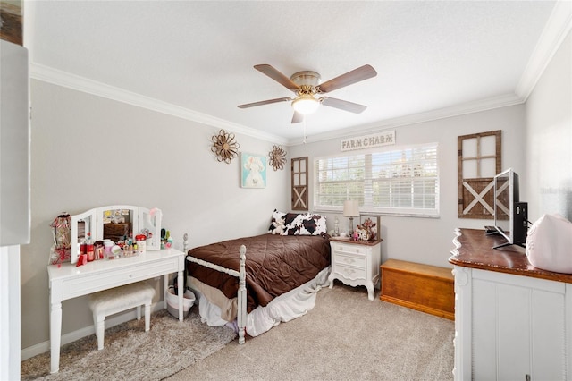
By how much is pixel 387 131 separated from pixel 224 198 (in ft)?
8.44

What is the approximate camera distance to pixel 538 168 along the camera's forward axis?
7.22 ft

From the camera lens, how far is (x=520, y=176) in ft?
9.09

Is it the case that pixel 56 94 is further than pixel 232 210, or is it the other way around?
pixel 232 210

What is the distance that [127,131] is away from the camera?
270 centimetres

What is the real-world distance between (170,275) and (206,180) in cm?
128

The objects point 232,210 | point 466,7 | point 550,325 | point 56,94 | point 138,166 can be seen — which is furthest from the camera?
point 232,210

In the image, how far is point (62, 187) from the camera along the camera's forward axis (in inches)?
90.1

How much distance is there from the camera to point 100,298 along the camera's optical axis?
2.21 meters

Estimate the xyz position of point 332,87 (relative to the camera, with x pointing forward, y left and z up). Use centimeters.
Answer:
(199, -37, 82)

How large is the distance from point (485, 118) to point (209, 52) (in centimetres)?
310

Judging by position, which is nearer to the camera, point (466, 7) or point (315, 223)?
point (466, 7)

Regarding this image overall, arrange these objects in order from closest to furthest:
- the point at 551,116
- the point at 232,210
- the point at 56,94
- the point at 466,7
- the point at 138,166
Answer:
the point at 466,7
the point at 551,116
the point at 56,94
the point at 138,166
the point at 232,210

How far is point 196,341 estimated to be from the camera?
2301 millimetres

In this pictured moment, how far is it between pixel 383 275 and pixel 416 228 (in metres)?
0.80

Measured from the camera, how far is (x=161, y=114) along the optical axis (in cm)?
296

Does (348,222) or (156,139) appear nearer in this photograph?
(156,139)

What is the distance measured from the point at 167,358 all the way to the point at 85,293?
2.76 feet

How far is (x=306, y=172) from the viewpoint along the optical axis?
15.0 ft

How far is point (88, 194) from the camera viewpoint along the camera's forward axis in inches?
95.9

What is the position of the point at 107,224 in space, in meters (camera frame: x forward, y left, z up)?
(2.51, 1.79, -0.34)

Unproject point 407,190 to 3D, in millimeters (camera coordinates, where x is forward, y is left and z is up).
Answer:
(3484, -1703, -6)

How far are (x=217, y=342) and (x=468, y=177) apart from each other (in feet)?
10.9
